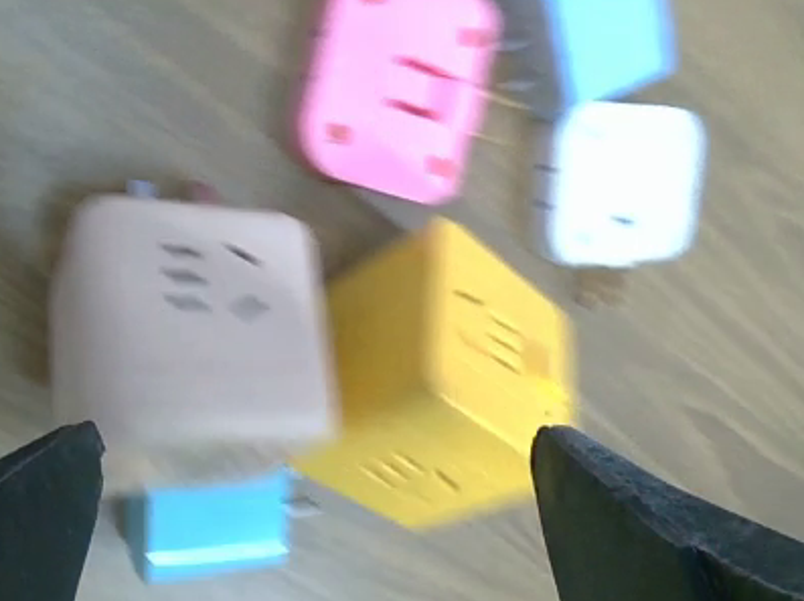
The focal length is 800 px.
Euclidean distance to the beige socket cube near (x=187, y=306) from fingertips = 4.5 centimetres
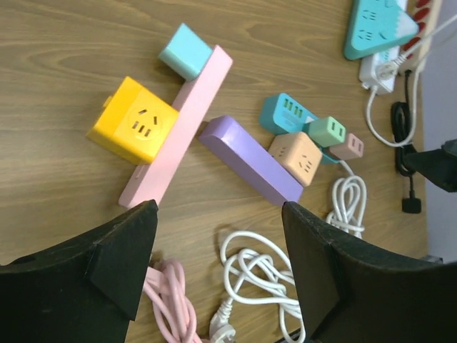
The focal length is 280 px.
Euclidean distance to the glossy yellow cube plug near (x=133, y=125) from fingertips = 14.2 centimetres
